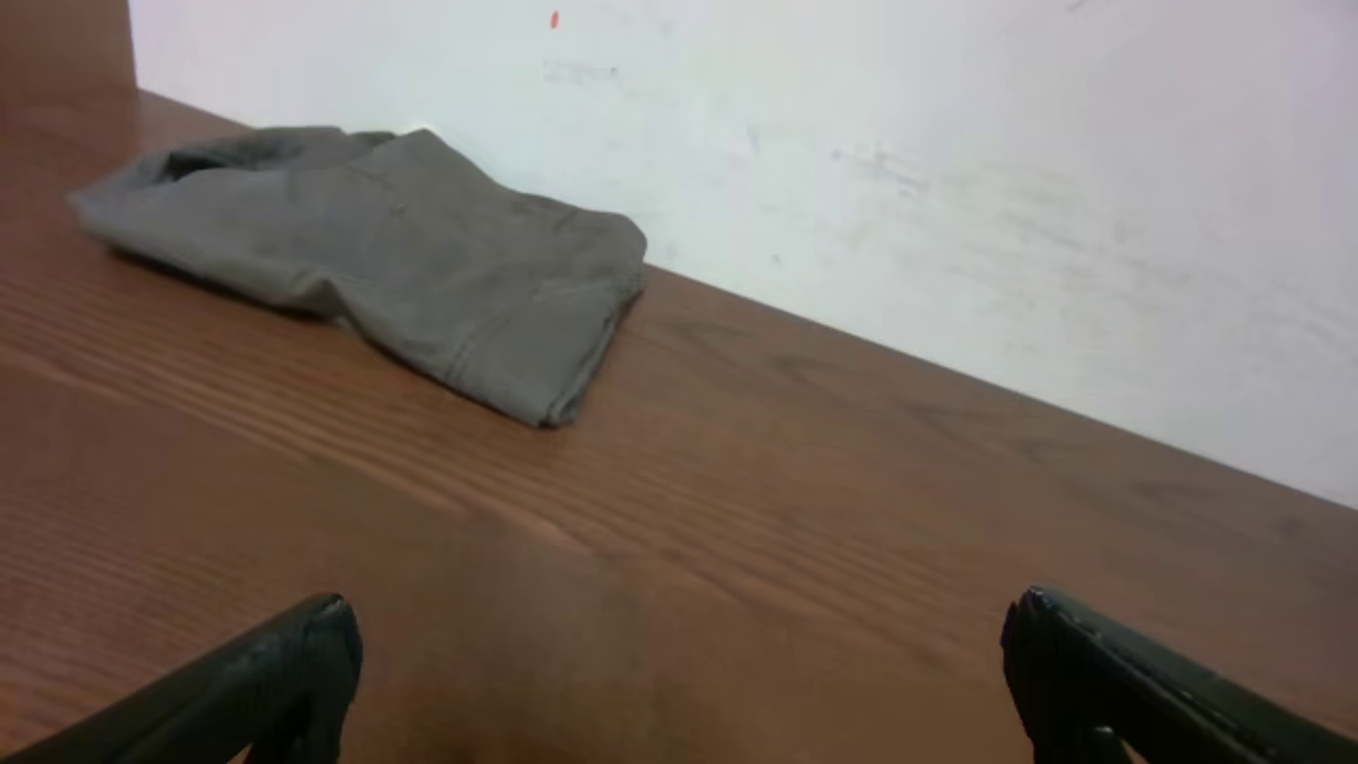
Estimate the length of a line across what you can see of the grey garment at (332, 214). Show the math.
Real size ≈ 30.7 cm
Opposite edges: (181, 149), (609, 334)
Apparent size = √((609 - 181)² + (334 - 149)²) = 466 px
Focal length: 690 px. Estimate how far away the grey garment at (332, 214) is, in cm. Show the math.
Depth = focal length × real size / apparent size = 690 × 30.7 / 466 = 45.5 cm
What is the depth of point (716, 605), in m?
0.317
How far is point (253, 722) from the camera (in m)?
0.073
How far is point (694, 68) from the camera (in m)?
0.525
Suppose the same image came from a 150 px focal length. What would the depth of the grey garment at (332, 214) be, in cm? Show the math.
Depth = focal length × real size / apparent size = 150 × 30.7 / 466 = 9.9 cm
